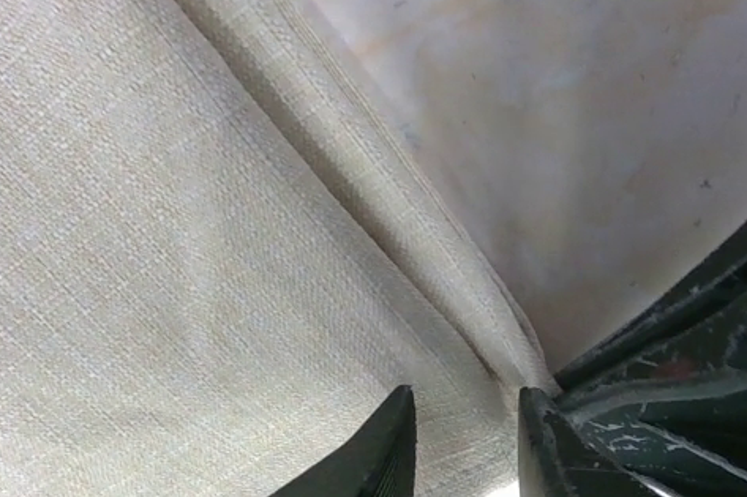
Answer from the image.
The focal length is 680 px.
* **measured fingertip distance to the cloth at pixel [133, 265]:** 75 mm.
